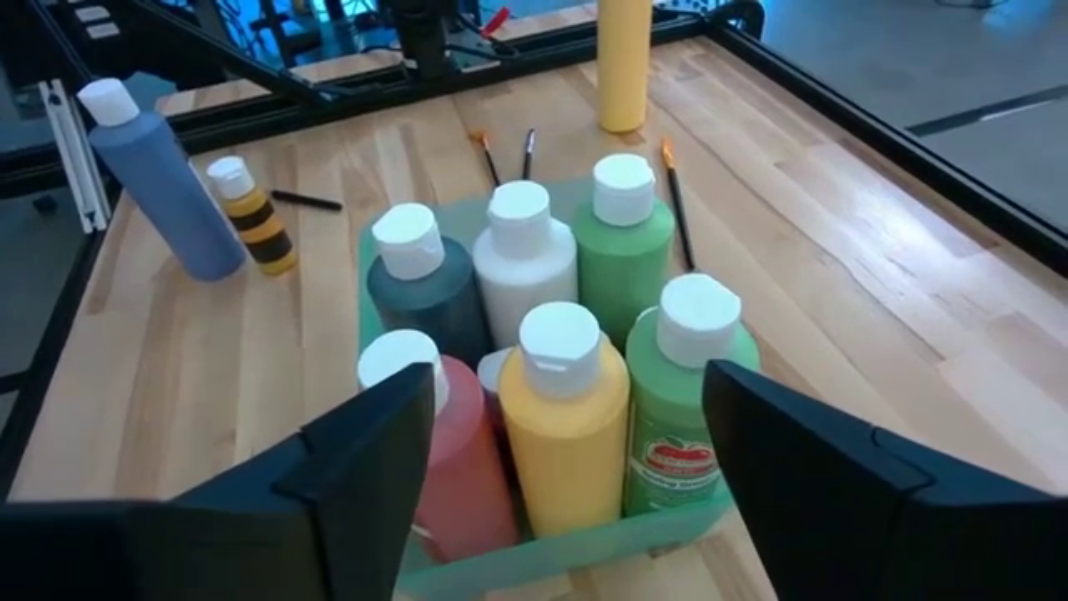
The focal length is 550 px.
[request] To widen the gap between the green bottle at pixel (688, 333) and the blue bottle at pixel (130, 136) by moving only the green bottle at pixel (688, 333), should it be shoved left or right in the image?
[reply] right
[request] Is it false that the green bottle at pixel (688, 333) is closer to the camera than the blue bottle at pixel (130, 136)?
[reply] no
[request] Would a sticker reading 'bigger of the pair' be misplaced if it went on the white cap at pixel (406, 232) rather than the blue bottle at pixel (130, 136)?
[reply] yes
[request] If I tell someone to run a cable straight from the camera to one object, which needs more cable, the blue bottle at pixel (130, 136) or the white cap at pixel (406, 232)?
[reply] the blue bottle
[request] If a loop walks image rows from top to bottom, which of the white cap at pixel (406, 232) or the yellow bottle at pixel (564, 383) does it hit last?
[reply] the yellow bottle
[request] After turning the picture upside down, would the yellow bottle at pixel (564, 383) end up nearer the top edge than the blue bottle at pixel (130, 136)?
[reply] yes
